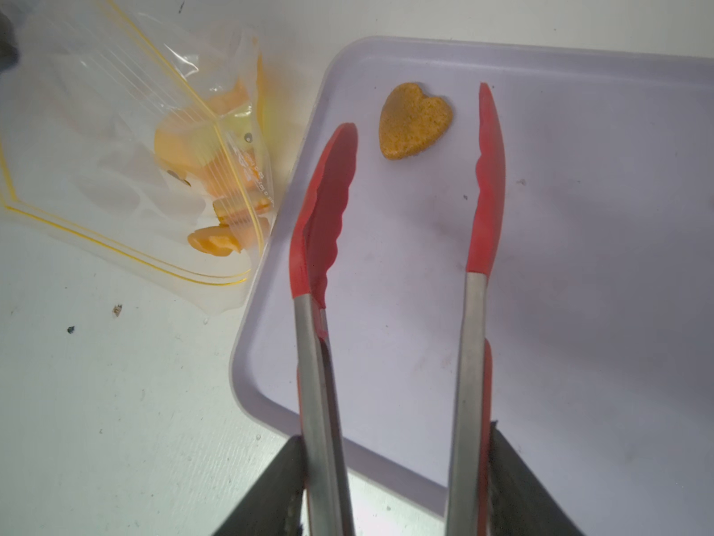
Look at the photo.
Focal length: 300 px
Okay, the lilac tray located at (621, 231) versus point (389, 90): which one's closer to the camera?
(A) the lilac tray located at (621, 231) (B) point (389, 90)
(A) the lilac tray located at (621, 231)
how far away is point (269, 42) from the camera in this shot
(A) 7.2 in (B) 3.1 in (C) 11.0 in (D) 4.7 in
(C) 11.0 in
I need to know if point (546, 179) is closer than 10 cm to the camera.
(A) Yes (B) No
(B) No
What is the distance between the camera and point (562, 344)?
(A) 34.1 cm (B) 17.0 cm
(B) 17.0 cm
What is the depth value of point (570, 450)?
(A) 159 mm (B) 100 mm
(A) 159 mm
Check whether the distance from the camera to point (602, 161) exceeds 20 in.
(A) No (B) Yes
(A) No
